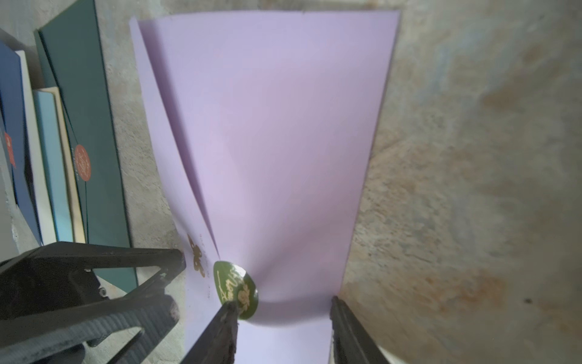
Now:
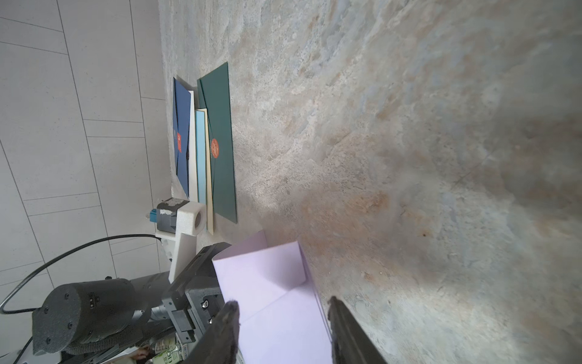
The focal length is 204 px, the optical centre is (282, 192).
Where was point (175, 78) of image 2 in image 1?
out of view
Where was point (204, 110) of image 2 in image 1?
[53, 90]
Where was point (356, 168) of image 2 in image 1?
[414, 217]
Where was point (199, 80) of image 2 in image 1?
[38, 32]
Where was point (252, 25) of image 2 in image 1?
out of view
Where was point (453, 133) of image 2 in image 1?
out of view
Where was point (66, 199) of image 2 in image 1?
out of view
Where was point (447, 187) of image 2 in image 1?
out of view
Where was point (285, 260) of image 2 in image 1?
moved
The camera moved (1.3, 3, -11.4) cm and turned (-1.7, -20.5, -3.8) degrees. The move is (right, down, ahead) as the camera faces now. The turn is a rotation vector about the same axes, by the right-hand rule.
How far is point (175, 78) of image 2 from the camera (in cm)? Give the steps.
In image 1: out of view, so can't triangulate
Estimated depth ≈ 42.8 cm
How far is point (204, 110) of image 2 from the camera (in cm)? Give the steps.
In image 1: (53, 90)
Lens distortion: small, but non-square pixels can throw off triangulation
Estimated depth ≈ 36.0 cm
